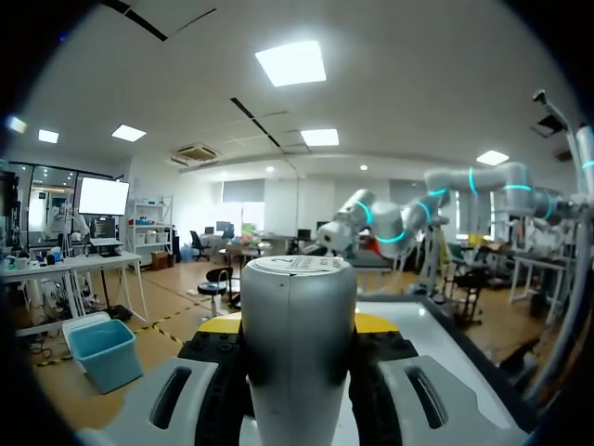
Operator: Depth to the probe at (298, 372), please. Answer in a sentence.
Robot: The estimated depth of the probe at (298, 372) from the camera is 0.07 m.
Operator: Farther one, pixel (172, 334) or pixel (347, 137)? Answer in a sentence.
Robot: Ranking pixel (172, 334) and pixel (347, 137) by depth, the farther comes out as pixel (347, 137).
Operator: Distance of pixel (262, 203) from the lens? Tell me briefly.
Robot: Judging by eye, pixel (262, 203) is 5.10 m from the camera.
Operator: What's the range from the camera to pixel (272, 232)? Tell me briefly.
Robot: Pixel (272, 232) appears at a camera distance of 5.01 m.
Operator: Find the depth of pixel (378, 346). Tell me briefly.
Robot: The camera is separated from pixel (378, 346) by 0.07 m.
